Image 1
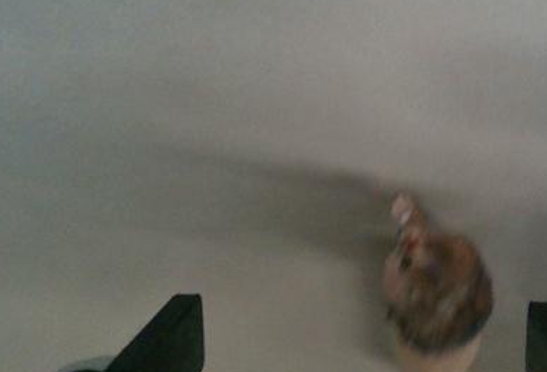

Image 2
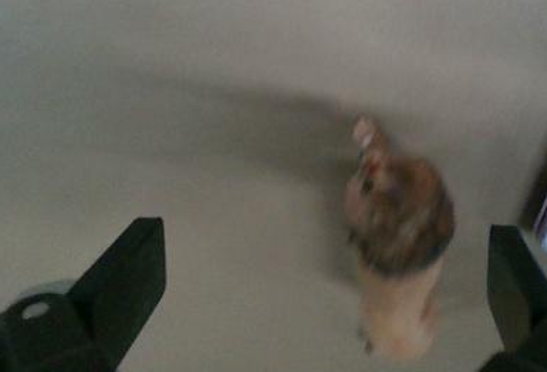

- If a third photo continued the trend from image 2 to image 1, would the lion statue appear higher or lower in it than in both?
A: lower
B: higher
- A: lower
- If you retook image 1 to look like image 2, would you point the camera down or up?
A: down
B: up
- A: down
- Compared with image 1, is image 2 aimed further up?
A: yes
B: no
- B: no
